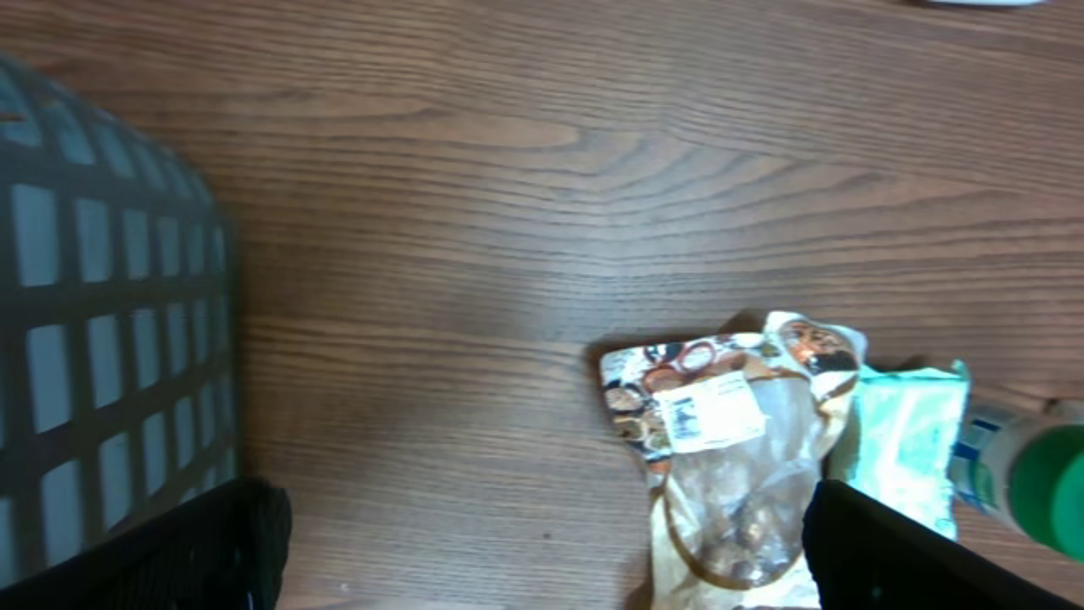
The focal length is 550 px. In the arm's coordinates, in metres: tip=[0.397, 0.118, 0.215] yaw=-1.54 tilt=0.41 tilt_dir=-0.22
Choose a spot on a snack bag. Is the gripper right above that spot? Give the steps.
Snack bag: pixel (729, 404)
Where the gripper would land: (502, 341)
Offset right in the picture: about 0.119 m
Offset up in the picture: about -0.030 m
Picture right, in the arm's axes = (cos(yaw), sin(yaw)) = (cos(-1.54), sin(-1.54)) = (0.031, -1.000)
Picture up, in the arm's axes = (-sin(yaw), cos(yaw)) = (1.000, 0.031)
Move = offset right * picture right + offset up * picture up = 0.119 * (0.031, -1.000) + (-0.030) * (1.000, 0.031) = (-0.026, -0.120) m
New position = tip + move = (0.397, 0.118) + (-0.026, -0.120) = (0.371, -0.002) m
Length of the move = sqrt((-0.026)^2 + (-0.120)^2) = 0.123 m
Lined up (within 0.02 m)? 0.123 >= 0.02, so no
